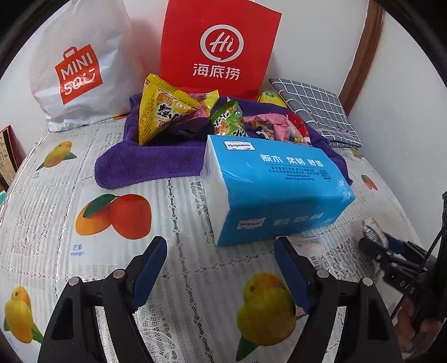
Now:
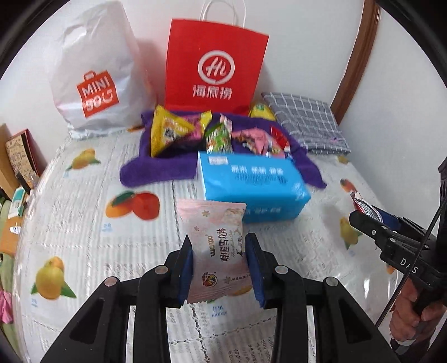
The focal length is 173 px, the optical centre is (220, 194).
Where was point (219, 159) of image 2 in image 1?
[240, 143]
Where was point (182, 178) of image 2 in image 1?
[182, 174]
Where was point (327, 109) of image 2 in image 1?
[336, 101]
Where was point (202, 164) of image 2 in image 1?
[216, 151]
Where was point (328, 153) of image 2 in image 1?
[343, 146]
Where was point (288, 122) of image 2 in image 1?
[303, 110]
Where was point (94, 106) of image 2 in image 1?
[73, 89]
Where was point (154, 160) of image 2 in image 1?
[143, 149]
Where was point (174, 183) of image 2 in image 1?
[172, 182]
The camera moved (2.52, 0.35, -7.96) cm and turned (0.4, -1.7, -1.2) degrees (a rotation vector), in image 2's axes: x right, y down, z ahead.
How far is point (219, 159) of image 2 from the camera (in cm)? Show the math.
Match in image 1: (240, 143)
Lens distortion: small
Corrected for the turn = (240, 143) rotated by (-0.4, 1.7, 1.2) degrees = (246, 145)
Parallax in x = 246 - 219 = 27 px
Pixels from centre = 246 - 220 = 26 px
Depth = (focal length * move right - pixels from centre * move ahead) / parallax = (173 * 2.52 - 26 * (-7.96)) / 27 = (435.96 - (-206.96)) / 27 = 642.92 / 27 = 23.8 cm
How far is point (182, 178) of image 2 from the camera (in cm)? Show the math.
Match in image 1: (182, 174)
Lens distortion: small
Corrected for the turn = (182, 174) rotated by (-0.4, 1.7, 1.2) degrees = (188, 175)
Parallax in x = 188 - 182 = 6 px, too small to triangulate
Estimated depth ≈ 27.0 cm
